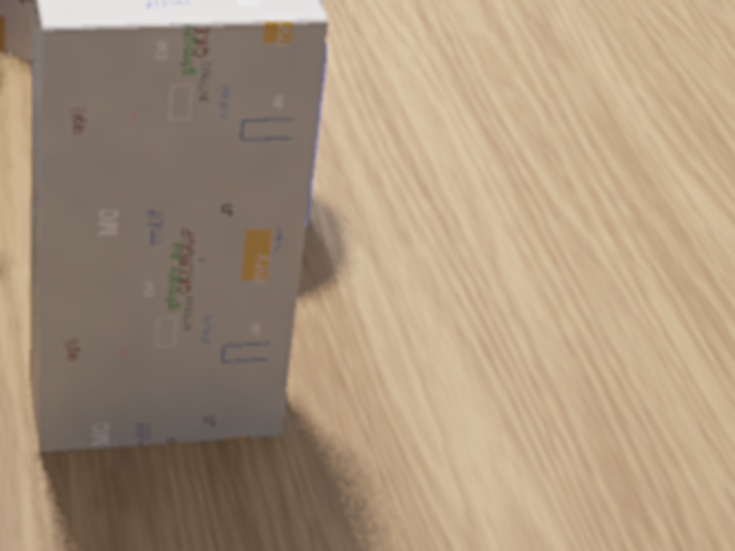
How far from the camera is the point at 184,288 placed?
58.6 cm

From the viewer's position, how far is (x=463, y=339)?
2.277 feet

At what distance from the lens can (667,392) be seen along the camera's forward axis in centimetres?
68.3

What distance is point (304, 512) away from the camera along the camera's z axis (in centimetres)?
60.8

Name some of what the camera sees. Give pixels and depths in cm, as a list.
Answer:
- box (169, 198): 56.3 cm

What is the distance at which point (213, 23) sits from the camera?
0.53 meters

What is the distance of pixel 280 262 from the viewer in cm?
58.9
